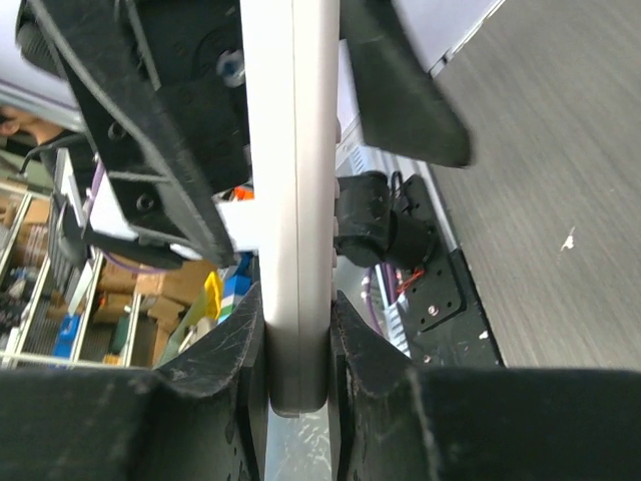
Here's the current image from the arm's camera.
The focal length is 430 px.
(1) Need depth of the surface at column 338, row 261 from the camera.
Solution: 0.675 metres
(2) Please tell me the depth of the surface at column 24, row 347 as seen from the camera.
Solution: 3.381 metres
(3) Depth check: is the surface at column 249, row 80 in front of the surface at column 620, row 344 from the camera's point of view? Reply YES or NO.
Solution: YES
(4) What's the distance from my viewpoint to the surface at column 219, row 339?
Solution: 0.091 metres
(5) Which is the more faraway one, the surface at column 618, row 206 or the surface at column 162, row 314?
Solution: The surface at column 162, row 314
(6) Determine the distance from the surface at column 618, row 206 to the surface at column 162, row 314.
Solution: 3.406 metres
